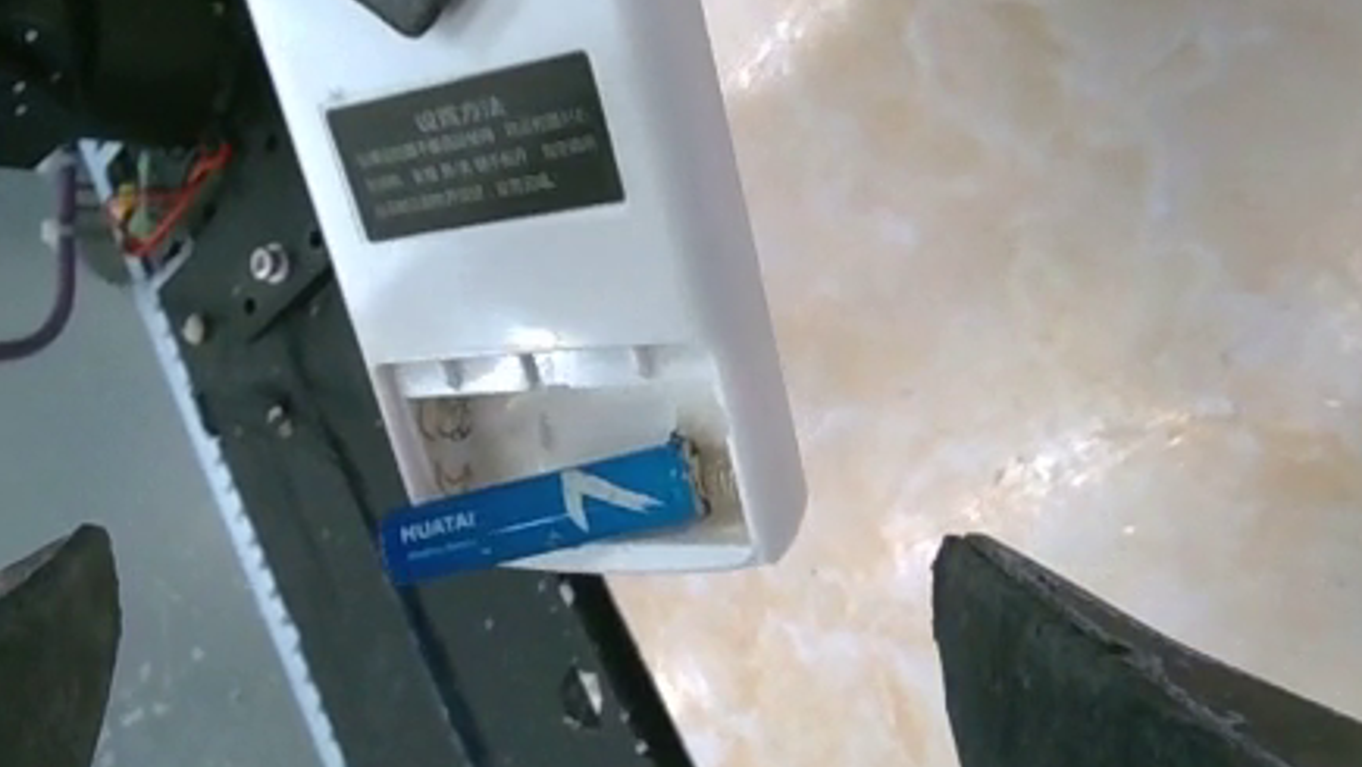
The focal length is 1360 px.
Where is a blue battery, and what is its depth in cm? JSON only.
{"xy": [618, 496], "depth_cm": 16.9}
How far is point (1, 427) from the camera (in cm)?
58.5
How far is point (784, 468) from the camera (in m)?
0.166
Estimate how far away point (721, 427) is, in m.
0.163
